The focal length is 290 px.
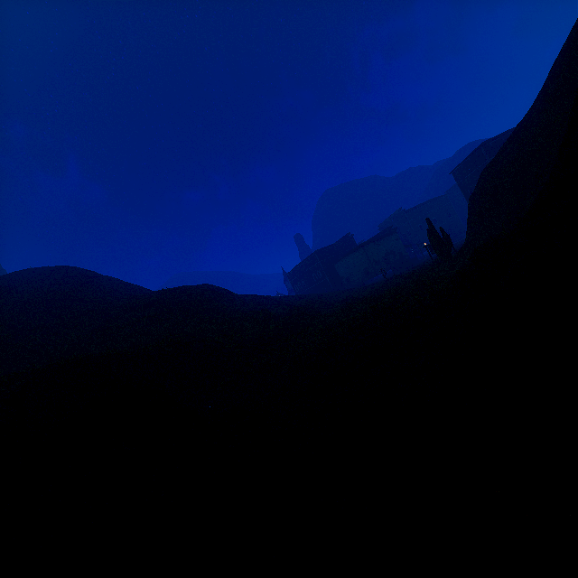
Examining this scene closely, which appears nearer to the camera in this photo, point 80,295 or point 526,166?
point 526,166

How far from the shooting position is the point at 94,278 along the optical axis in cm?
3888

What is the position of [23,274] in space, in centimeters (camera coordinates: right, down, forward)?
(-3606, -203, 3931)

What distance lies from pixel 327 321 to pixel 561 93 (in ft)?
61.5

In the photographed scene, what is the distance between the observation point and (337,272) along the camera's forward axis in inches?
2534

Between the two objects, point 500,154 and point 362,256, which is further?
point 362,256

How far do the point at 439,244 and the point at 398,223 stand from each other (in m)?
51.8

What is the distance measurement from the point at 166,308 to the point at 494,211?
88.6 feet

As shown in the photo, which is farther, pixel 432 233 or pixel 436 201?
pixel 436 201

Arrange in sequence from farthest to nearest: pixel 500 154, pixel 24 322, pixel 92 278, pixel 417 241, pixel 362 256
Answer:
pixel 417 241, pixel 362 256, pixel 92 278, pixel 24 322, pixel 500 154

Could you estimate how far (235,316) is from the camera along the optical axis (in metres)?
25.8

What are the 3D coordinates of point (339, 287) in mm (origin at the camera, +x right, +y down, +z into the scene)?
(11013, -298, 63500)

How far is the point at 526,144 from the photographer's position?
17.2m

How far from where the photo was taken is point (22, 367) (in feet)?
58.3

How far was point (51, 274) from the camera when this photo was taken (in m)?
37.6

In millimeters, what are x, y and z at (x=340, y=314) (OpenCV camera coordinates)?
(4130, 2083, 23391)

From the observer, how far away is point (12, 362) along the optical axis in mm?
18438

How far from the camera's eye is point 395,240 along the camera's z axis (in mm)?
57750

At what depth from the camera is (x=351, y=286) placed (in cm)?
6050

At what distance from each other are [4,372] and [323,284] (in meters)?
54.0

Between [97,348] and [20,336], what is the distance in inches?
250

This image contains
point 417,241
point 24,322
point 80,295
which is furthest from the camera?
point 417,241

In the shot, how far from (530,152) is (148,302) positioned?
31.4 m
